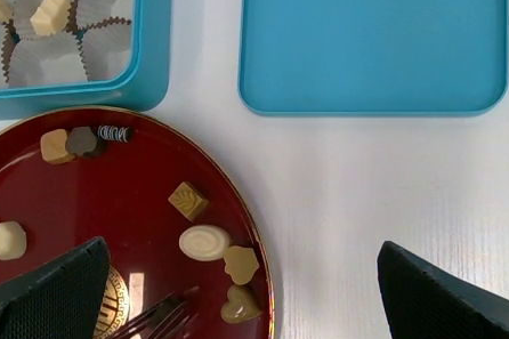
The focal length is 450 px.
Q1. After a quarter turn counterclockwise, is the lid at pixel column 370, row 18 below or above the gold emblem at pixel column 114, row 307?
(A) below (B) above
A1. (B) above

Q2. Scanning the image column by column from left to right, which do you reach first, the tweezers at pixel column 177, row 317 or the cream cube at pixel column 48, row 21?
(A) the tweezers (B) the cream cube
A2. (B) the cream cube

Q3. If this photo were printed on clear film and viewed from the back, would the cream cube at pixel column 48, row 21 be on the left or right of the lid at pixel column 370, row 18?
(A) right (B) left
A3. (A) right

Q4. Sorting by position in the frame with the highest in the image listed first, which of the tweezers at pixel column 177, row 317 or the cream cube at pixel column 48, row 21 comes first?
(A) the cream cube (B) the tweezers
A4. (A) the cream cube

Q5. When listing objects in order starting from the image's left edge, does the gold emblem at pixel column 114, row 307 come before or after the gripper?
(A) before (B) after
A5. (A) before

